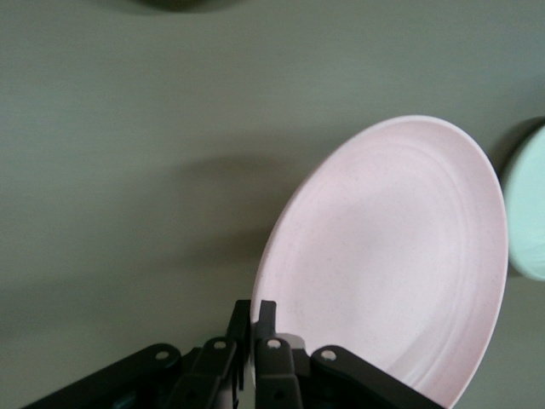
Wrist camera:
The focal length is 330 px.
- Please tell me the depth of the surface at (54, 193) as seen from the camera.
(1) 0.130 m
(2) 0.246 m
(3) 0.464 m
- (2)
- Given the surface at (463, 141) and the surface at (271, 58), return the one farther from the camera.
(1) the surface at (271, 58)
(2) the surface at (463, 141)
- (1)
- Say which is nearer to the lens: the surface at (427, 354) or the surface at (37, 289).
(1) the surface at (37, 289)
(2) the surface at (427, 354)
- (2)
